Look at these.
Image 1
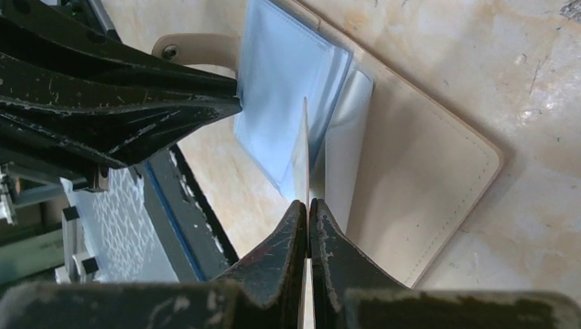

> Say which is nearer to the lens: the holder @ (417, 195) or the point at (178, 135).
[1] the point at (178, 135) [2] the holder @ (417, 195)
[2]
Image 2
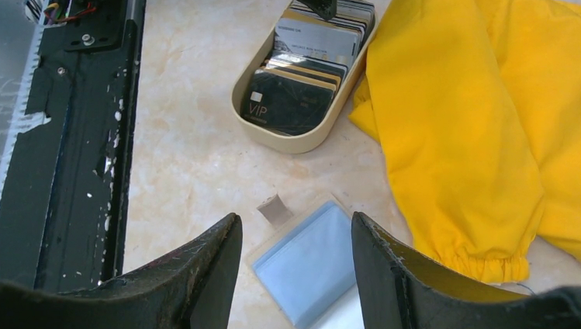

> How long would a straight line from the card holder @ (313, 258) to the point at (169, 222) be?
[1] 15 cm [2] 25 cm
[1]
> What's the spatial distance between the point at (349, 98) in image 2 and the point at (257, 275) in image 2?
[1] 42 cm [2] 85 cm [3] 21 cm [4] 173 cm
[3]
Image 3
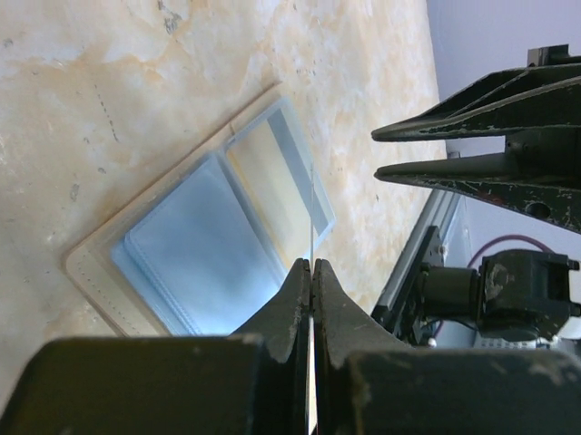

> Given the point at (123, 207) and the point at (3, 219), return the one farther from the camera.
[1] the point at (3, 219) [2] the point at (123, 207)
[2]
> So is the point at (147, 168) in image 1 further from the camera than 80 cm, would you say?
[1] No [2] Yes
[1]
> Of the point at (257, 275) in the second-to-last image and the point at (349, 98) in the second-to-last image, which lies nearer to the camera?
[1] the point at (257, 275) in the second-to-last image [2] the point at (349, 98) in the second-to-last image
[1]
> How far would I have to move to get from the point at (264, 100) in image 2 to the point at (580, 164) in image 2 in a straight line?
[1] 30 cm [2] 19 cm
[1]
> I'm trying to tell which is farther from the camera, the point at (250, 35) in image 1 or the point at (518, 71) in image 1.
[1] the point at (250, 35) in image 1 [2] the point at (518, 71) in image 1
[1]
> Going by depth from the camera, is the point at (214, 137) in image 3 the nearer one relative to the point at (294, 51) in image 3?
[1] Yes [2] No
[1]
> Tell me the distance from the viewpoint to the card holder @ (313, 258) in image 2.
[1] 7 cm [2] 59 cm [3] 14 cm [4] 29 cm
[4]
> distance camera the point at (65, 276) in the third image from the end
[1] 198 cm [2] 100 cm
[2]
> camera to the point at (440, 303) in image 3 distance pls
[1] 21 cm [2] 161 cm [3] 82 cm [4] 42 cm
[4]
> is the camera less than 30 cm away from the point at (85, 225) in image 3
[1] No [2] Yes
[2]
